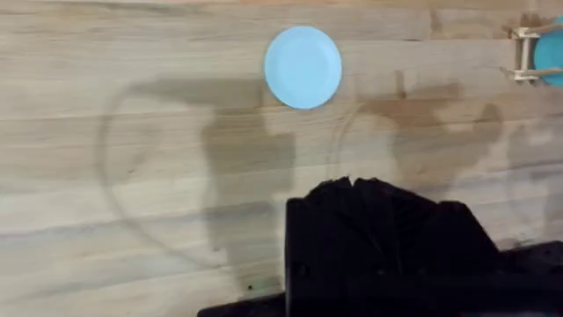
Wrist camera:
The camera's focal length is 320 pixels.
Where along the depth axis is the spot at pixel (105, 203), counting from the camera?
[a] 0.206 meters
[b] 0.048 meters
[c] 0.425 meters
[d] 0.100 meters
c

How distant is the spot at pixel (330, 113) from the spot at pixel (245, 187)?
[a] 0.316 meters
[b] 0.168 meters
b

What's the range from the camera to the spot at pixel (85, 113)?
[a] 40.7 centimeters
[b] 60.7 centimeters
a

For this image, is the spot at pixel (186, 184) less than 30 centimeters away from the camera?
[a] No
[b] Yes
a

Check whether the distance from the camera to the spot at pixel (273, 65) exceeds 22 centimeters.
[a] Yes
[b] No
a

